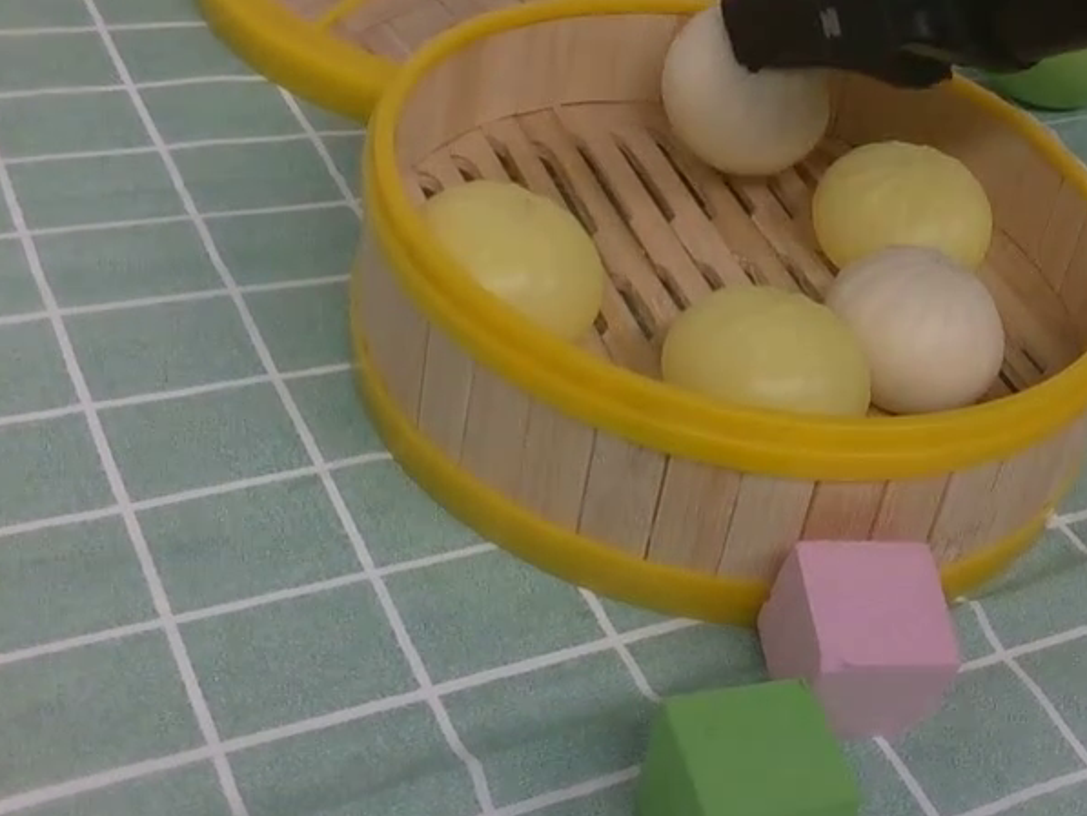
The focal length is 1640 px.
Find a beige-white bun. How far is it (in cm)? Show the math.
Pixel: (738, 91)
Edge pixels: (667, 57), (814, 148)
Size in pixels = √((814 − 667)² + (148 − 57)²) = 173 px
True size ≈ 5.5 cm
Distance = focal length × true size / size in pixels = 1640 × 5.5 / 173 = 52.1 cm
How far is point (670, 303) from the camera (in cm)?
47.2
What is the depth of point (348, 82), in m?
0.55
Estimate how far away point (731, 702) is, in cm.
35.0
